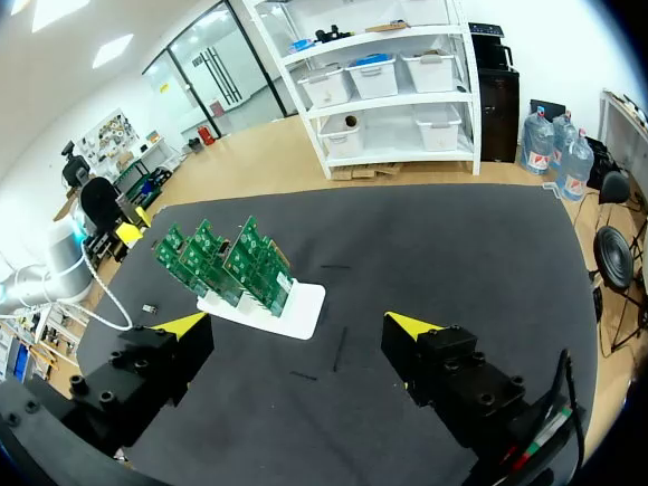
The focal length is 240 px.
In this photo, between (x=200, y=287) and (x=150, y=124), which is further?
(x=150, y=124)

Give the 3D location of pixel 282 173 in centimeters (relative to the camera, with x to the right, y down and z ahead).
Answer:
(-38.7, -64.9, 211.6)

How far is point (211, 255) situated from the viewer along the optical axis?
0.889 ft

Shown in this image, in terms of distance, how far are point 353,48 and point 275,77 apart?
2.03 meters

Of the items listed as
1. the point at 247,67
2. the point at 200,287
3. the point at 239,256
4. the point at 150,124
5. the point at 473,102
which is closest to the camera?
the point at 239,256

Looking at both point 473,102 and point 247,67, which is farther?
point 247,67

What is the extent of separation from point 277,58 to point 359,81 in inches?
20.63

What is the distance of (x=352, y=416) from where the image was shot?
0.20 meters

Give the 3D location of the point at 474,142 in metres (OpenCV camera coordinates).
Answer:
(0.970, -0.618, 1.175)

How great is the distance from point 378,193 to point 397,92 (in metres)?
1.12

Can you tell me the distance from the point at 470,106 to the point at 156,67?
4972 millimetres

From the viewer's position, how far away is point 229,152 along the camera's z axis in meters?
3.08

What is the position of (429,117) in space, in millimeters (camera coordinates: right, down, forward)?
(711, -807, 1280)

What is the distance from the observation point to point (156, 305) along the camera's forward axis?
0.41m

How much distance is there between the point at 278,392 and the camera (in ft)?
0.79

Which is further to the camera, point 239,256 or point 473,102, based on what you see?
point 473,102

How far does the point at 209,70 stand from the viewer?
2.75 metres

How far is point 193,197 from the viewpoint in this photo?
2.50 m

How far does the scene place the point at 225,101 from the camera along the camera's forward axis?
323.8 cm

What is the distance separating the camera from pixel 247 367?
0.28 metres

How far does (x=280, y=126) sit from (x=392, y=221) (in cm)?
316.9

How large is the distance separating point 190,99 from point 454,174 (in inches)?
174.37

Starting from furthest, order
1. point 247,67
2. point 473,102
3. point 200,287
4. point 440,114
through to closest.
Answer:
point 247,67
point 440,114
point 473,102
point 200,287
